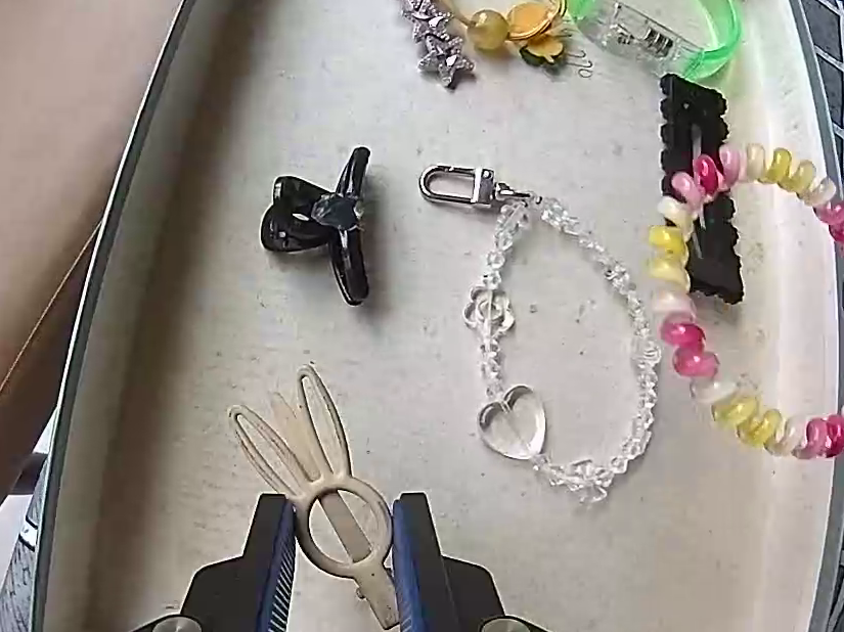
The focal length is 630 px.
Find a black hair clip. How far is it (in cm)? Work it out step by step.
Pixel: (306, 217)
Edge pixels: (262, 225), (360, 225)
Size in pixels = 360 − 262 = 98 px
Real size ≈ 2.6 cm
Depth = focal length × real size / size in pixels = 630 × 2.6 / 98 = 16.7 cm
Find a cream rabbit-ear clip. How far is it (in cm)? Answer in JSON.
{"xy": [295, 462], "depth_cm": 12.7}
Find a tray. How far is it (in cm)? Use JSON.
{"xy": [289, 60], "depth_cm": 18.8}
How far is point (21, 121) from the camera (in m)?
0.317
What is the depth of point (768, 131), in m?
0.194
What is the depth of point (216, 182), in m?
0.180
